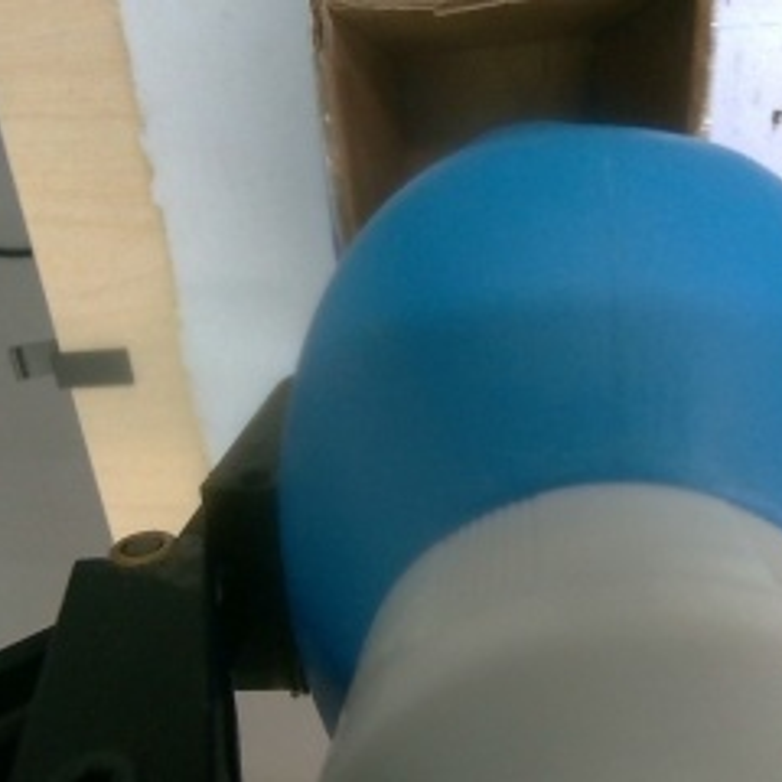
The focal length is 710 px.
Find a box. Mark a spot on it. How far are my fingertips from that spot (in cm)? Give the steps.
Where the fingertips would meet: pixel (537, 431), depth ~ 11.2 cm
Box: pixel (441, 70), depth ~ 32.4 cm
Ahead = object depth - fingertip depth = 32.4 - 11.2 = 21.2 cm
Right of the fingertips ~ -2.4 cm
Down from the fingertips ~ -15.4 cm
Distance = sqrt(ahead**2 + right**2 + down**2) = sqrt(21.2**2 + (-2.4)**2 + (-15.4)**2) = 26.3 cm
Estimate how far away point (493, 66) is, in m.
0.323
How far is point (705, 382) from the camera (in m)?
0.075
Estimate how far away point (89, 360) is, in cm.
40.0
